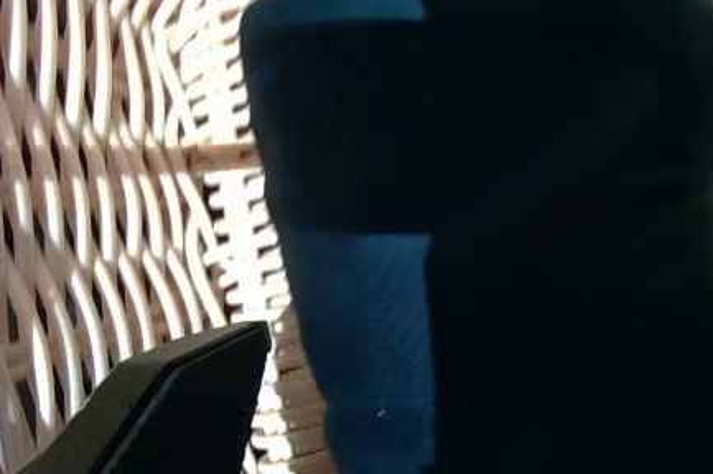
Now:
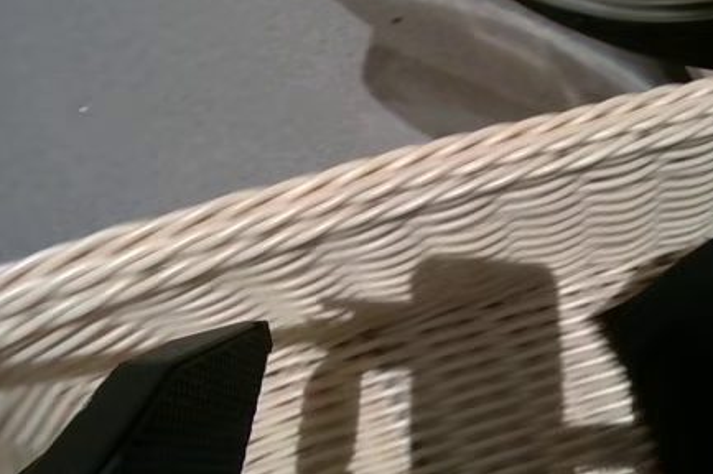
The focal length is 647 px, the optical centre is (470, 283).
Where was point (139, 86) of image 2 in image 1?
out of view
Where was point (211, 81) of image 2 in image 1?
out of view
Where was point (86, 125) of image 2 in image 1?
out of view
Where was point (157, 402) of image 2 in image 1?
on the gripper
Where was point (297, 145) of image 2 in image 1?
out of view
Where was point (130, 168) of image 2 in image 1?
out of view
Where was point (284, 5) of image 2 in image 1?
out of view
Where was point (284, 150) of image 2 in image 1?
out of view
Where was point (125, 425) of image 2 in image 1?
on the gripper
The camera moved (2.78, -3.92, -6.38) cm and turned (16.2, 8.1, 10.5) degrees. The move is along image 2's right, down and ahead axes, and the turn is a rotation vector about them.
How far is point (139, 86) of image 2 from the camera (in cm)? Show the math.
In image 1: out of view, so can't triangulate
Depth ~ 58.1 cm
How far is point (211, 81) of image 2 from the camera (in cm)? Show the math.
In image 1: out of view, so can't triangulate
Depth ~ 58.1 cm
